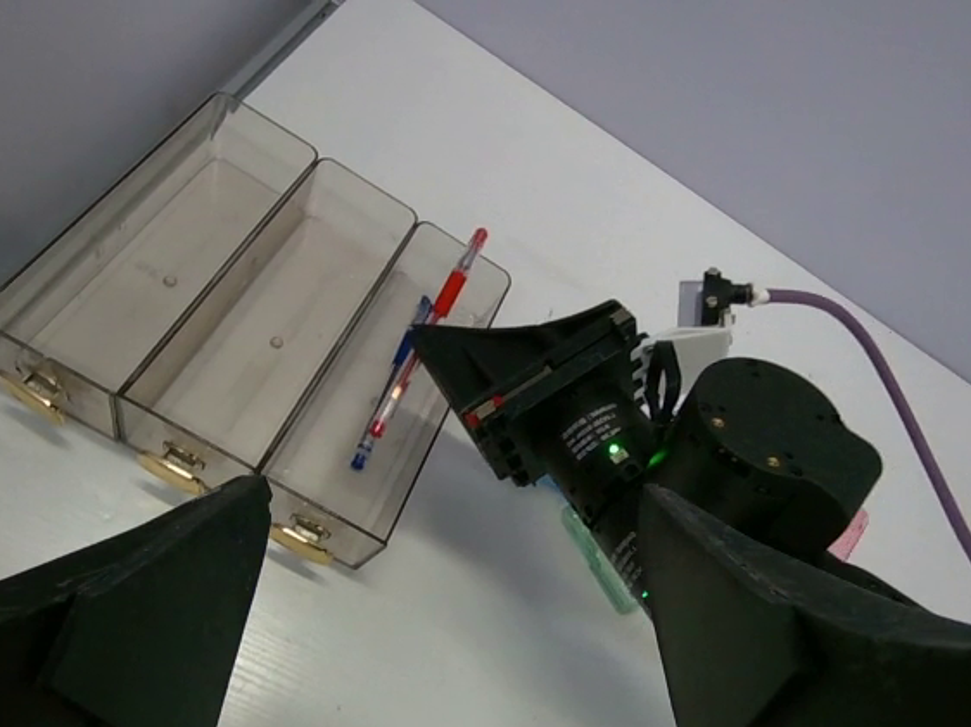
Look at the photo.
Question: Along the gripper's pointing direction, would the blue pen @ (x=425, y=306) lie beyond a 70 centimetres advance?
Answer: no

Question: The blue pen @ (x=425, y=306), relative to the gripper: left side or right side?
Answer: left

